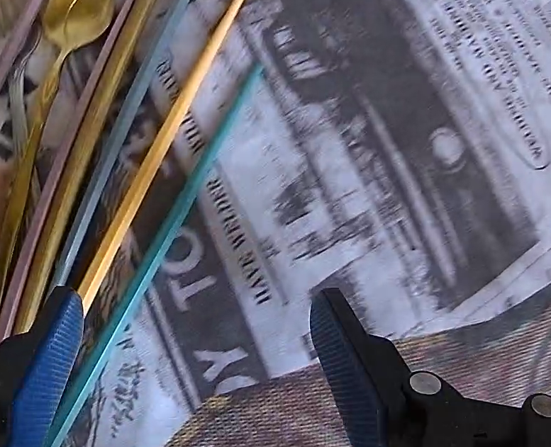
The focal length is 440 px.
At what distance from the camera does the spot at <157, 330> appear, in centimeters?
13.7 cm
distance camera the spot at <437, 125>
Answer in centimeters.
15.4 cm
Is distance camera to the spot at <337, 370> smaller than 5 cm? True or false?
false
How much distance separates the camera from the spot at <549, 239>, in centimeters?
14.8 cm
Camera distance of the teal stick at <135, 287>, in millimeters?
137 mm
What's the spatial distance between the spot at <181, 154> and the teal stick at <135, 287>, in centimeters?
4.9 cm
